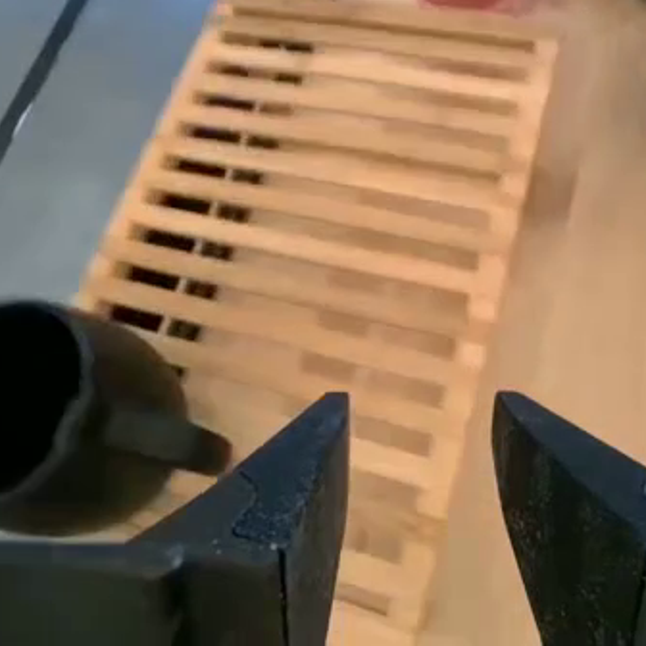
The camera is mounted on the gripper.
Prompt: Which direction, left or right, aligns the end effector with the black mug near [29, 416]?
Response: left

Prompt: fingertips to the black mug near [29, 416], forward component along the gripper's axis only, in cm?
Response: 17.2 cm

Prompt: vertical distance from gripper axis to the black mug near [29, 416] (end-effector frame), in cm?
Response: 10.0 cm down

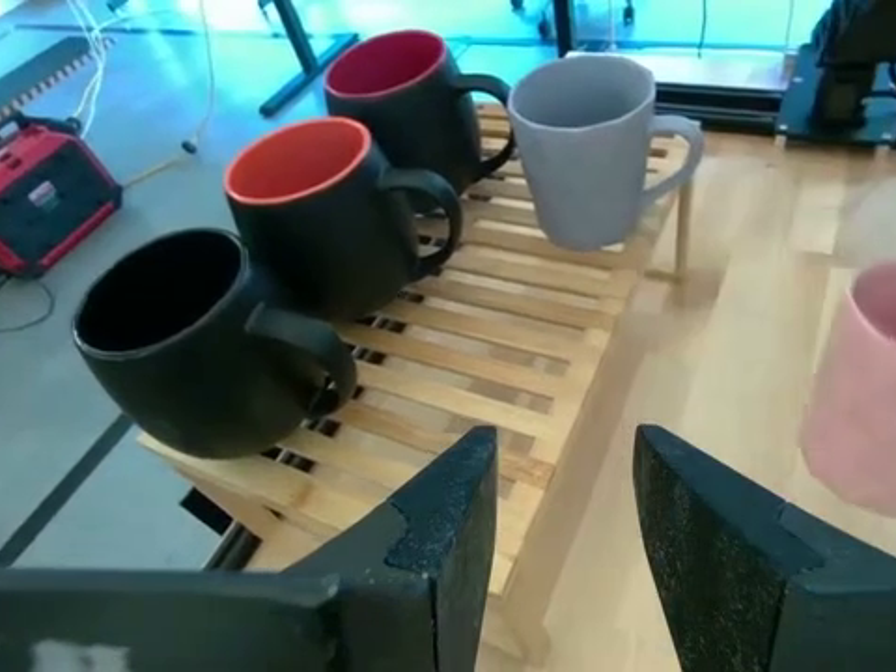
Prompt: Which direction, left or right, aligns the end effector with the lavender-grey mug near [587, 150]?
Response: right

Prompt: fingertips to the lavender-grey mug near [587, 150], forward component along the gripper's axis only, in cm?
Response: 26.7 cm

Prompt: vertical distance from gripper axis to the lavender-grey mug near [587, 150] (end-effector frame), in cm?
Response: 4.1 cm up

